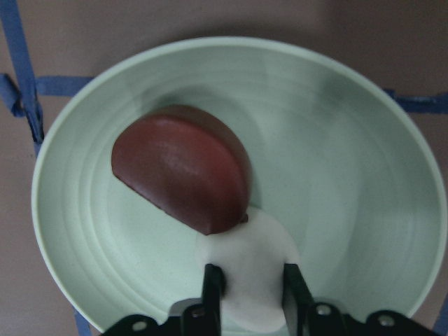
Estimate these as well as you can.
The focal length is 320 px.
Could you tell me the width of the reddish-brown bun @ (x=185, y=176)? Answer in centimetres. About 5.8 centimetres.
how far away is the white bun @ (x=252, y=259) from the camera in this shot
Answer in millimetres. About 151 millimetres.
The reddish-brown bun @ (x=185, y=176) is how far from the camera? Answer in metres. About 0.129 metres.
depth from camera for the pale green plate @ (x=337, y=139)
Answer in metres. About 0.151 metres.
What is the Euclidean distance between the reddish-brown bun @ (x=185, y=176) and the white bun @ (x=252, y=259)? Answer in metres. About 0.053 metres.
